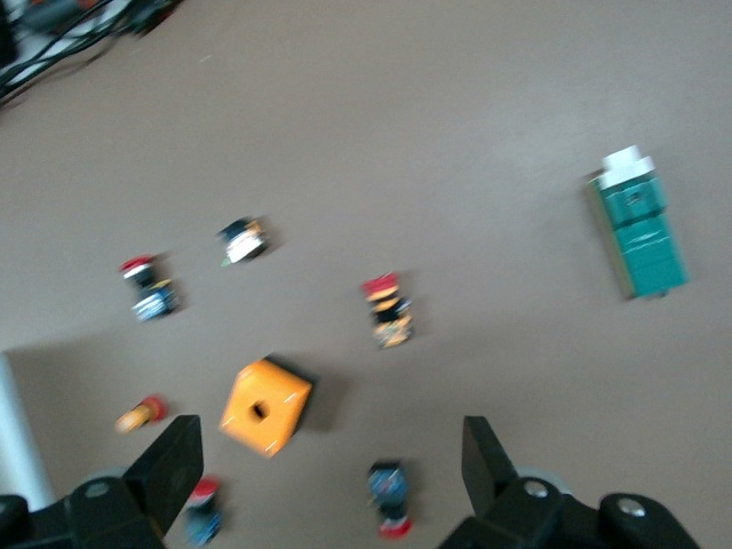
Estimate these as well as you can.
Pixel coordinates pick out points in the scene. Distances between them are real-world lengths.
The Euclidean distance from pixel (384, 506) to pixel (669, 192) measures 17.4 inches.
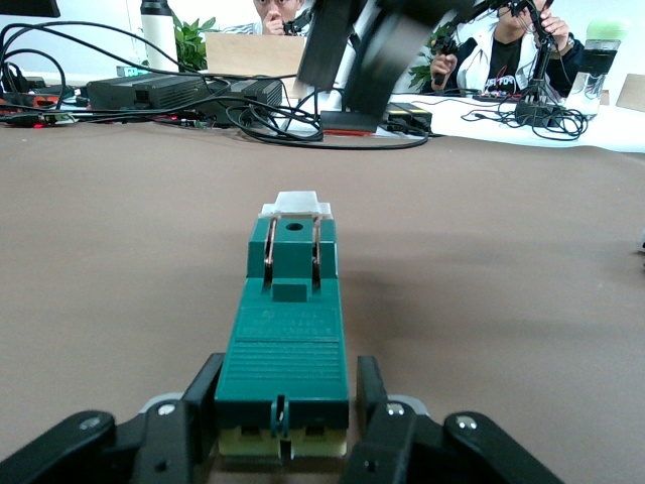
The Euclidean distance from pixel (168, 228) to pixel (392, 62) measures 7.8 inches.
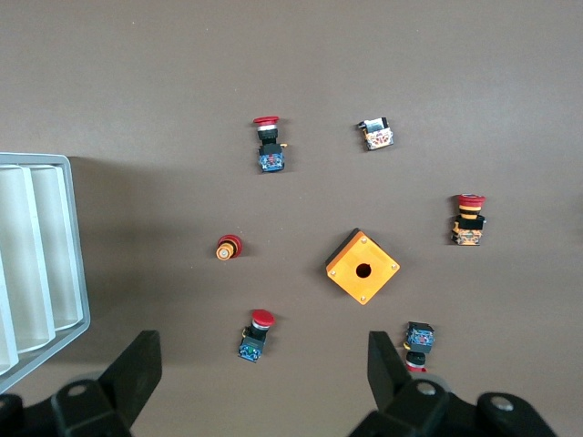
The Euclidean distance from pixel (349, 331) to pixel (106, 44) measures 22.7 inches.
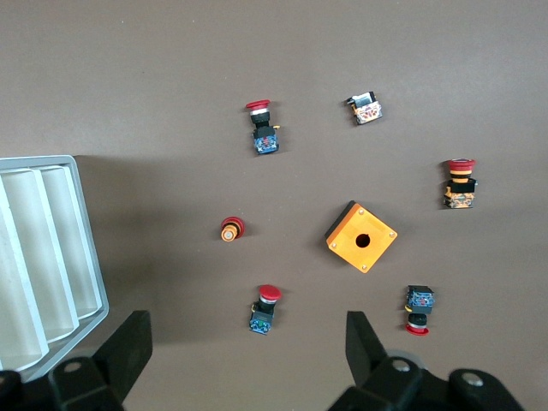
The Euclidean distance from pixel (46, 370) to pixel (63, 107) measures 15.1 inches.
